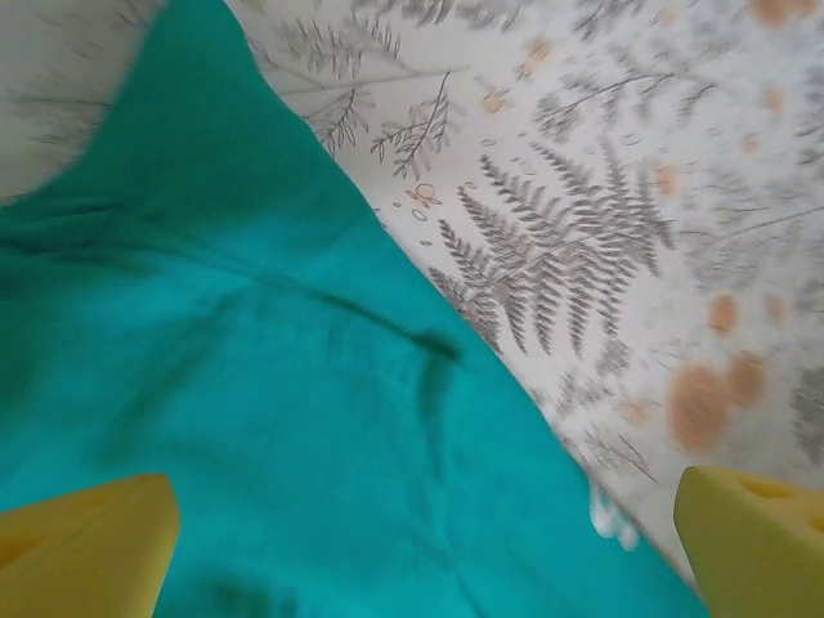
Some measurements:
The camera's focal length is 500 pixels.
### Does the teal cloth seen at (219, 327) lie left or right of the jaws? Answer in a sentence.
To line up with the teal cloth seen at (219, 327), the gripper must shift left.

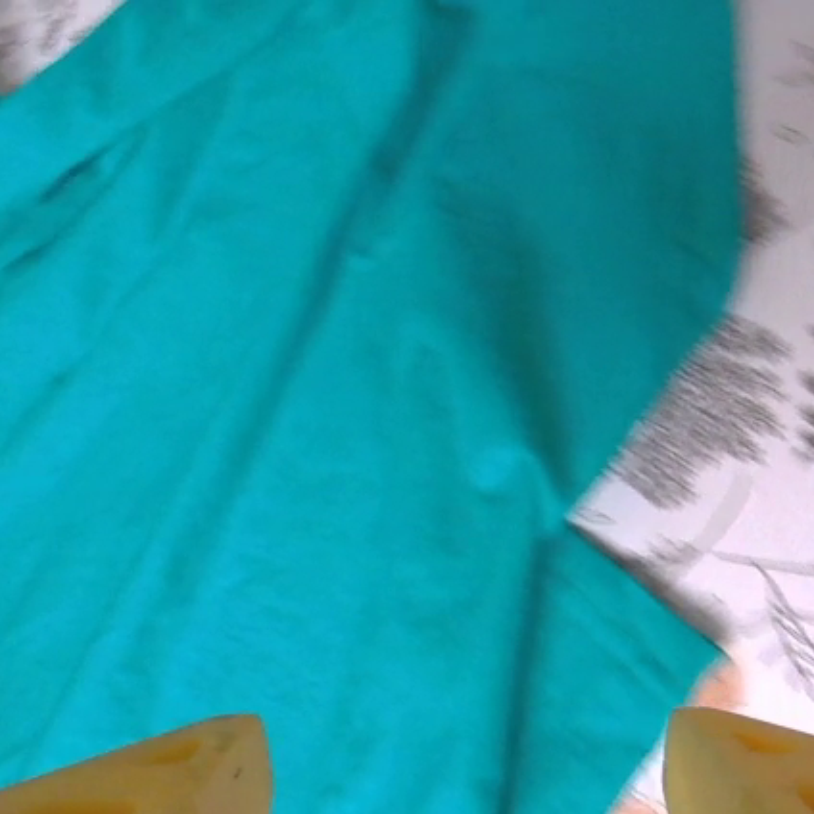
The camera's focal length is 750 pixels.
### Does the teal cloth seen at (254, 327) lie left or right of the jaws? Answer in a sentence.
To line up with the teal cloth seen at (254, 327), the gripper must shift left.

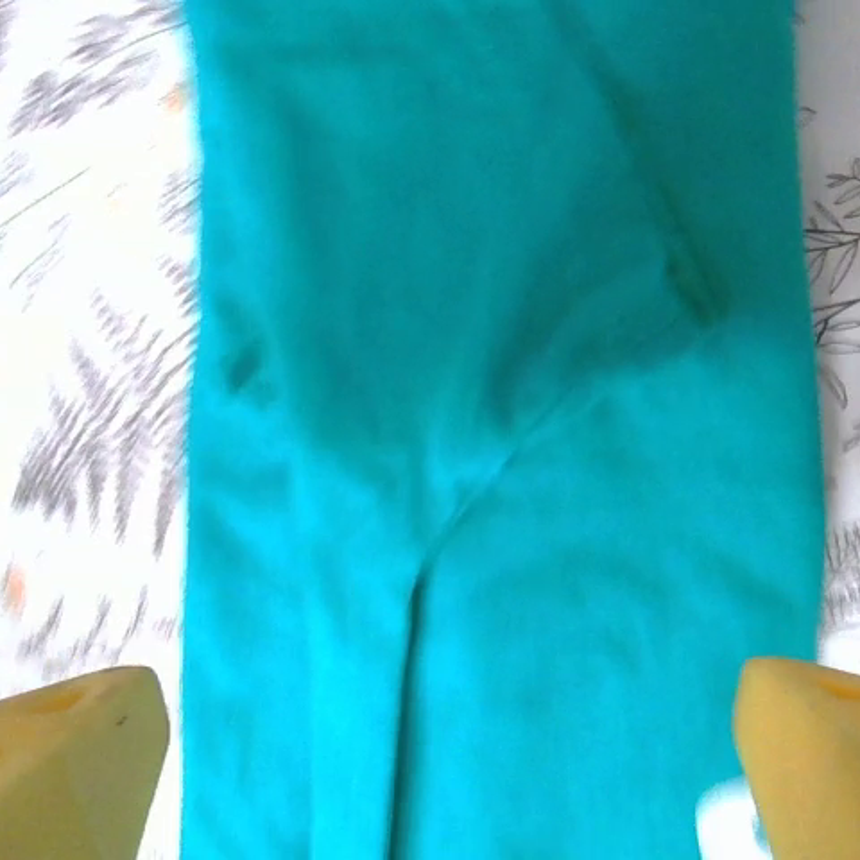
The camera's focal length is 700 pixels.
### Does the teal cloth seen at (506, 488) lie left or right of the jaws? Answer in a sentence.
To line up with the teal cloth seen at (506, 488), the gripper must shift right.

